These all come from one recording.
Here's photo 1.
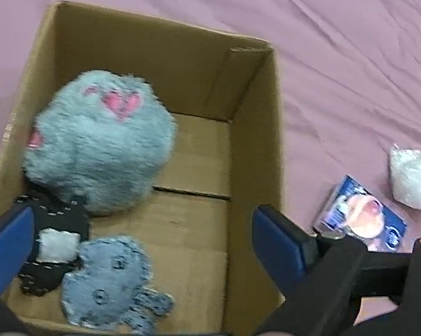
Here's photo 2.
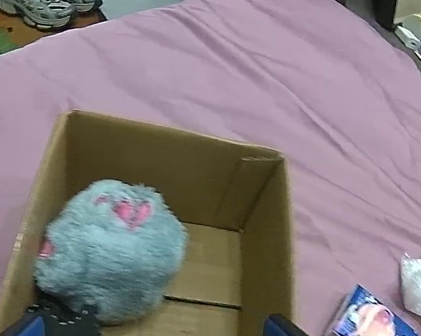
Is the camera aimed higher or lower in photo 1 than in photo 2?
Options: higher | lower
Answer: lower
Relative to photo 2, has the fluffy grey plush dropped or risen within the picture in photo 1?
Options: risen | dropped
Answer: risen
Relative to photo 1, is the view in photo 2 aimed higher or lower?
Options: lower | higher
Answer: higher
